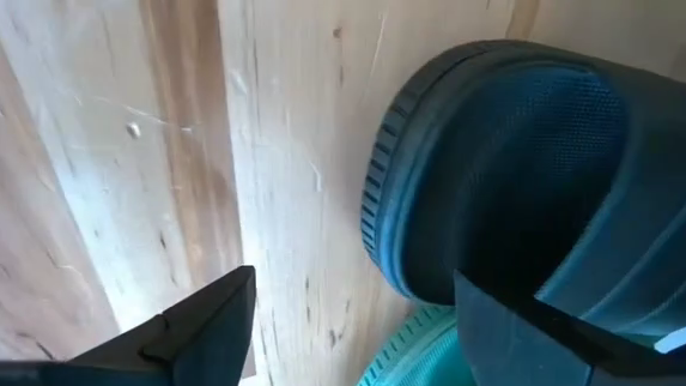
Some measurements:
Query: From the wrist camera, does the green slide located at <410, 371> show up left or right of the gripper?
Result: right
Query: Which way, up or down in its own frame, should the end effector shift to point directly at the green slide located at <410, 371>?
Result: Down.
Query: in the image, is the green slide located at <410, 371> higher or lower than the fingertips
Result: Lower.
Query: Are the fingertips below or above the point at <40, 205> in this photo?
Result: Below.
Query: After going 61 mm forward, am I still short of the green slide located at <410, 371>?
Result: No.
